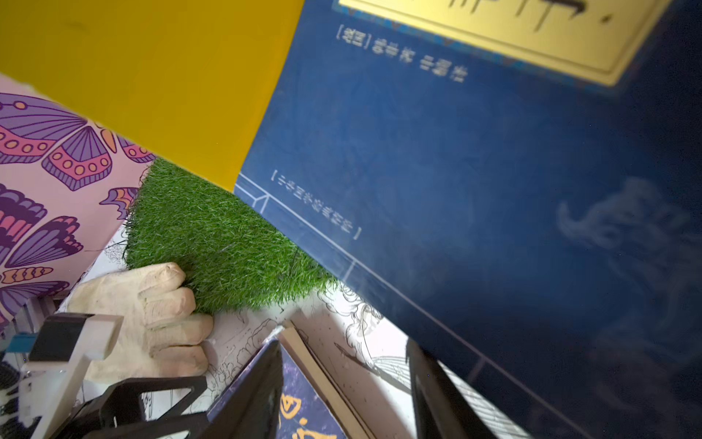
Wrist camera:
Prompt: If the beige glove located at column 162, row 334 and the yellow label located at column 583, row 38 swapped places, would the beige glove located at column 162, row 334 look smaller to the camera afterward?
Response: No.

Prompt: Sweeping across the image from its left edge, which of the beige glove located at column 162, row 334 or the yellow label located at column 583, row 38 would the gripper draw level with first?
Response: The beige glove.

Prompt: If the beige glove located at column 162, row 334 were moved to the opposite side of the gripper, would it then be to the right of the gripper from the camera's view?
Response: Yes.

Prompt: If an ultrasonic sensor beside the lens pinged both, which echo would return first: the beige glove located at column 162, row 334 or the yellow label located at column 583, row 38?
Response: The yellow label.

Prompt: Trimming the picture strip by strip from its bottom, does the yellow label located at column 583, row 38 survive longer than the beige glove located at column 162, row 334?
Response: Yes.

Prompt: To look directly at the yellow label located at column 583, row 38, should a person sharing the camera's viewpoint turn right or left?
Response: Right.

